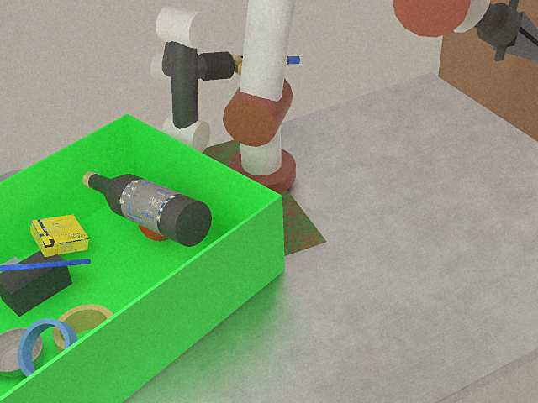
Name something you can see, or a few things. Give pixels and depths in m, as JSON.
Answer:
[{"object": "bowl", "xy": [10, 352], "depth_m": 1.188}, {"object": "box", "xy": [59, 235], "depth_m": 1.297}]

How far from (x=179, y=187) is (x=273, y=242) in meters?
0.265

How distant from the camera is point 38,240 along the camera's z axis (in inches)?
51.11

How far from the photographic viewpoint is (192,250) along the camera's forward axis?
4.487ft

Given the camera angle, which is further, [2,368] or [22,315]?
[22,315]

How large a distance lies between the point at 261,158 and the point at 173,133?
0.178 metres

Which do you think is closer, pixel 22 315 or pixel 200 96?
pixel 22 315

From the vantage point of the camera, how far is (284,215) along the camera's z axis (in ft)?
4.724

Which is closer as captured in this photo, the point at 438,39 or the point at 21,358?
the point at 21,358

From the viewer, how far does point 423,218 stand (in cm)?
141.9

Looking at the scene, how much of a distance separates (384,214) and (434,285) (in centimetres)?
20.2

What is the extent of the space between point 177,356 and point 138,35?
319.7 cm

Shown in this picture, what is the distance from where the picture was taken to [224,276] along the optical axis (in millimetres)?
1184

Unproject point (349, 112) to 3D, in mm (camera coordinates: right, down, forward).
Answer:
(186, -206, 1720)

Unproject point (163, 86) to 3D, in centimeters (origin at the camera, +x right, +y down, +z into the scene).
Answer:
(-52.0, -56.6, 365.2)

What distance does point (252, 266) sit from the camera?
1.237 metres

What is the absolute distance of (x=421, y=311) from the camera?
123.7cm

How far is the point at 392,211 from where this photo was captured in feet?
4.724
